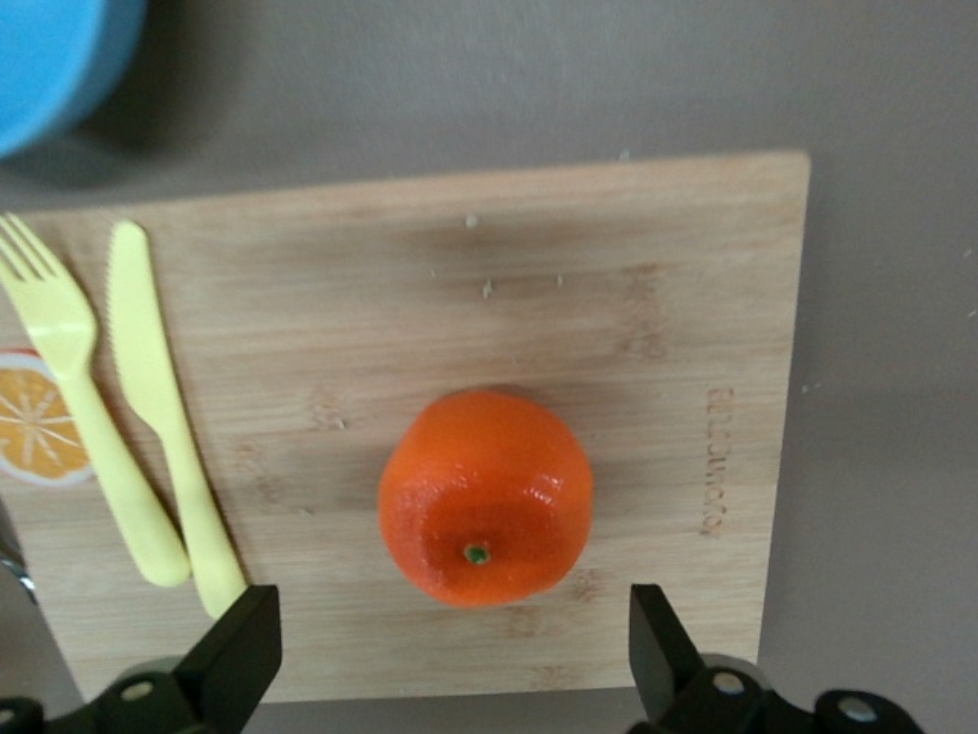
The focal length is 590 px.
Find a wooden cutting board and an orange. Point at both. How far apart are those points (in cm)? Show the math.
Wooden cutting board: at (622, 291), depth ≈ 21.2 cm
Orange: at (486, 480), depth ≈ 18.1 cm
Offset in the image plane ≈ 7.9 cm
Depth offset = 21.2 - 18.1 = 3.1 cm
Straight-line distance = sqrt(offset in the image plane^2 + depth offset^2) = sqrt(7.9^2 + 3.1^2) = 8.5 cm
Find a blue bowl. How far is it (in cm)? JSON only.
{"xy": [55, 92], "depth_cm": 15.0}
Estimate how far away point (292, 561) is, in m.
0.256
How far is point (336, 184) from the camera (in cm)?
21.1
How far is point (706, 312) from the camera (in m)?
0.215
